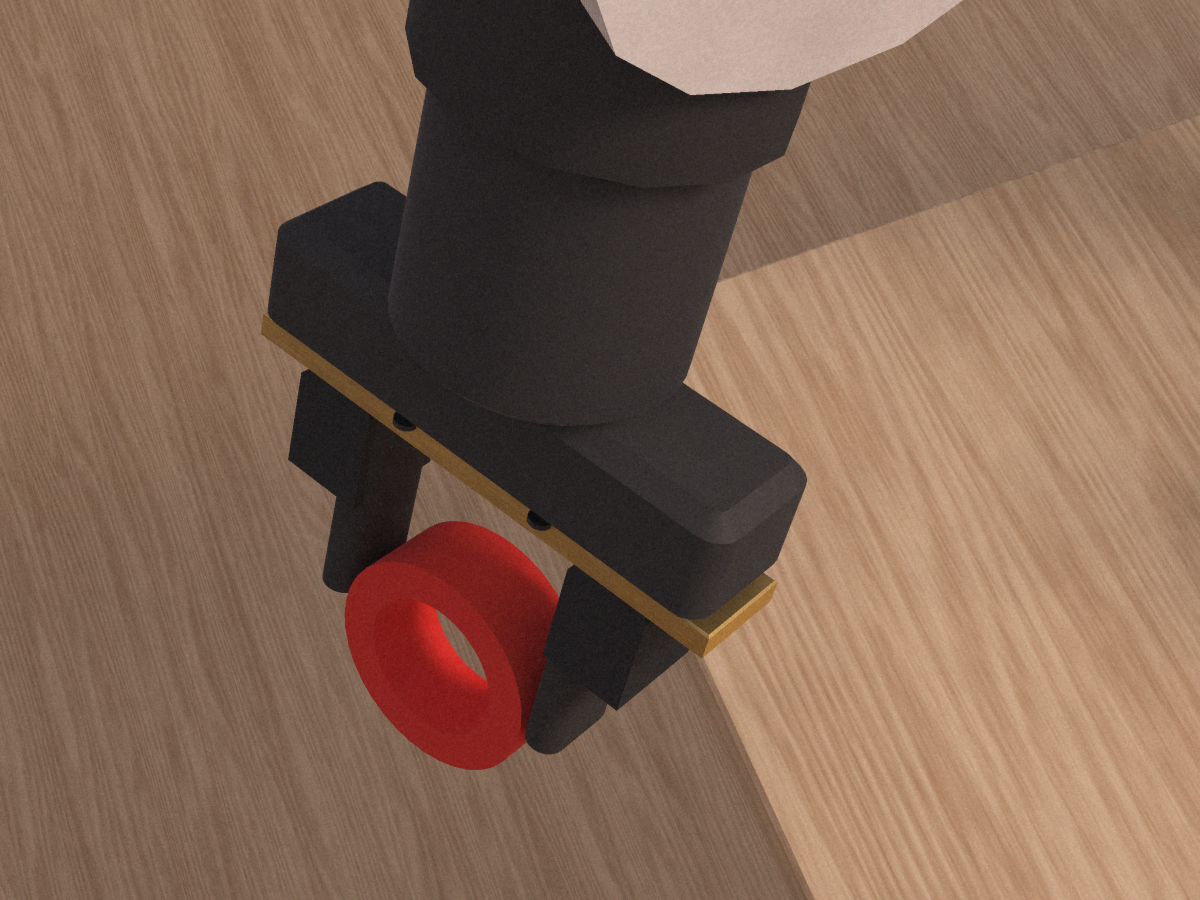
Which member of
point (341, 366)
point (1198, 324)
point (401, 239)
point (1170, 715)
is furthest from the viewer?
point (1198, 324)

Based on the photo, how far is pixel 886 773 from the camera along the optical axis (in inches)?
26.79

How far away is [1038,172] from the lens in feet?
2.63

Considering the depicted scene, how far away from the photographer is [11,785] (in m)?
1.52

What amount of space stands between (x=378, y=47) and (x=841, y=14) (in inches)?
64.52

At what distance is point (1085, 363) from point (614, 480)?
1.533 feet

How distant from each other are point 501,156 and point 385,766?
1265 mm

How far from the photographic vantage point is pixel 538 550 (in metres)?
1.61

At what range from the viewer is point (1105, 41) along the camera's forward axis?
1.86 metres

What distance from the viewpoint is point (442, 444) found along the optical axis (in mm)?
357

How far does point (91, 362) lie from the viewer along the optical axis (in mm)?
1699

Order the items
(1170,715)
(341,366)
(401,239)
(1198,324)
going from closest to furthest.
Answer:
(401,239)
(341,366)
(1170,715)
(1198,324)

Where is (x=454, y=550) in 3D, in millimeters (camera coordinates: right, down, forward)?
(-29, 20, 392)

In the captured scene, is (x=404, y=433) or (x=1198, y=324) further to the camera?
(x=1198, y=324)

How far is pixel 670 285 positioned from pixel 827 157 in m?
1.51

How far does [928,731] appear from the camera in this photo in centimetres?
68.8

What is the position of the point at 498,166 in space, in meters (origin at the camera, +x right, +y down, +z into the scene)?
(-0.016, -0.044, 0.301)

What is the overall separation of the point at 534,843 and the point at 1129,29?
97.6 centimetres

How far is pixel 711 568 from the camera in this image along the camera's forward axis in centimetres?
32.9

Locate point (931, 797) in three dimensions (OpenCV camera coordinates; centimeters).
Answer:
(11.6, 12.1, 67.6)

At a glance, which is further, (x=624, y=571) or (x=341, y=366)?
(x=341, y=366)

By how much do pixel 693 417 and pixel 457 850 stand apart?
1.19m

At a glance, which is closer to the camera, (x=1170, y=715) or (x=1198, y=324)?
(x=1170, y=715)
